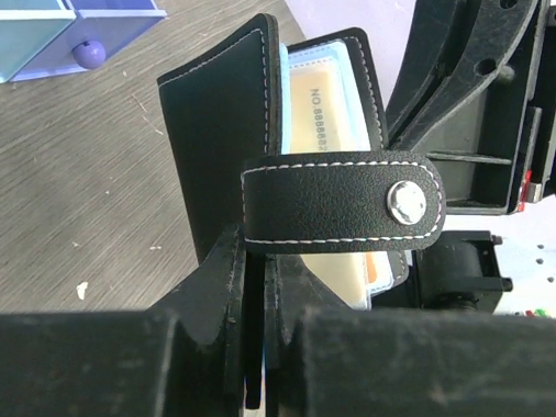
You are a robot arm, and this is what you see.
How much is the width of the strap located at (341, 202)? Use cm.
2.1 centimetres
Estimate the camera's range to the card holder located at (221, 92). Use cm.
14.6 centimetres
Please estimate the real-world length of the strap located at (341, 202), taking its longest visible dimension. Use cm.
4.4 centimetres
